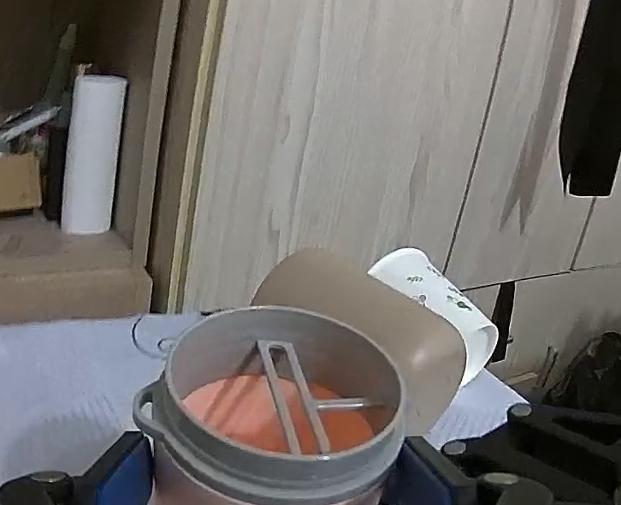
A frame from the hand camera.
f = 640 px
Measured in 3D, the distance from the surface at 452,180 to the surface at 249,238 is 0.29 m.
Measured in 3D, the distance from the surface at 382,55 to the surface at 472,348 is 0.39 m.
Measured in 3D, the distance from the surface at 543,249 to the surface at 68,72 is 0.77 m.
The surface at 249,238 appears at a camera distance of 0.67 m.
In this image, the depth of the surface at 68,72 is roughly 0.79 m.
